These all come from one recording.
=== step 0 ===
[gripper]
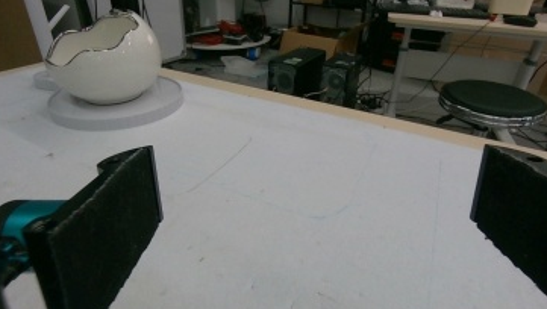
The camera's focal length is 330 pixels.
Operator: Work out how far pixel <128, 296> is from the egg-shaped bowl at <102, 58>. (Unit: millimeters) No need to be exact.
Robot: The distance is about 269 mm.
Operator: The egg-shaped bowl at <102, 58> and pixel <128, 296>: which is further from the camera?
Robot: The egg-shaped bowl at <102, 58>, by depth.
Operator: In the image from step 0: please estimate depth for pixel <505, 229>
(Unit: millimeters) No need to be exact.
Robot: Looks like 85 mm.
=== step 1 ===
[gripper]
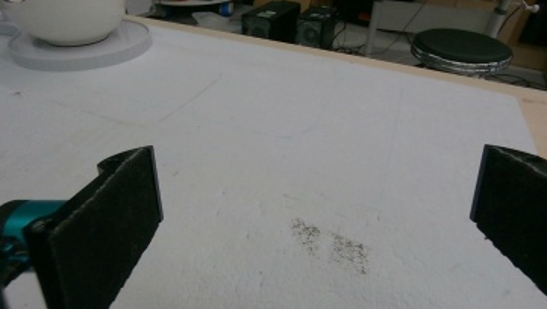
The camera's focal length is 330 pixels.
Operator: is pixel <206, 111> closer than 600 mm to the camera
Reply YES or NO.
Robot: YES
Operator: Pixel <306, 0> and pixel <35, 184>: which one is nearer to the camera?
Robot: Pixel <35, 184> sits closer.
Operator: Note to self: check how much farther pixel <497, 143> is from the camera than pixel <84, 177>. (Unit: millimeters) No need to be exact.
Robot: Approximately 49 mm.
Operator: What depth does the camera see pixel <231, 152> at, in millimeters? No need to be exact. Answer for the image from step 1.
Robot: About 271 mm from the camera.
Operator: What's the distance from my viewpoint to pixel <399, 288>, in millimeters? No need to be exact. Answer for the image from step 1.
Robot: 180 mm or so.
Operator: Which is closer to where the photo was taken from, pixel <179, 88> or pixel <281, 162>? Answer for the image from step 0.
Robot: Pixel <281, 162>.
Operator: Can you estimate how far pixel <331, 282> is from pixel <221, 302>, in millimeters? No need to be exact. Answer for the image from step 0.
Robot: Just about 71 mm.
